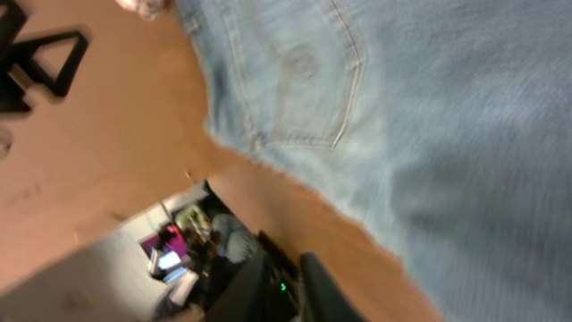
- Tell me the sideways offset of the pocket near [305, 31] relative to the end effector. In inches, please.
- Right: 0.5 inches.
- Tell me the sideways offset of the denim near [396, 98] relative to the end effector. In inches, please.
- Right: 2.4 inches.
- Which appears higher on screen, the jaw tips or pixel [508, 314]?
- The jaw tips.
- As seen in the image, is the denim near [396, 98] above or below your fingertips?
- Above.
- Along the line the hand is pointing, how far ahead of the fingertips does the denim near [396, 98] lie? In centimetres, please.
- 8.3 centimetres.
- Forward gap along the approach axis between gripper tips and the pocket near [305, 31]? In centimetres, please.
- 13.1 centimetres.
